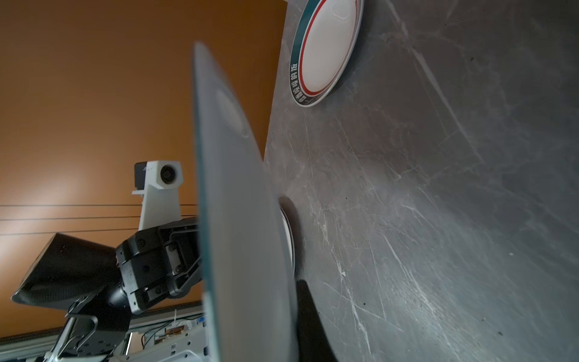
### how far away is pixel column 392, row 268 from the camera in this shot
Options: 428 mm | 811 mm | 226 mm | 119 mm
226 mm

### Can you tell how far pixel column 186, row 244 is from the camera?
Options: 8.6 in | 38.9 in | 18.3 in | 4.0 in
8.6 in

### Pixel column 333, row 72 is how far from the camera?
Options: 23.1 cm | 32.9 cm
32.9 cm

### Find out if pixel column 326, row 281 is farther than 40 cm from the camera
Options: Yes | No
No

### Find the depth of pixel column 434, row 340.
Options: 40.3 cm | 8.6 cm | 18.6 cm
18.6 cm

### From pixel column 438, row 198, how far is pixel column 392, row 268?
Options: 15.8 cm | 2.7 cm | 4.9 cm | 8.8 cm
8.8 cm

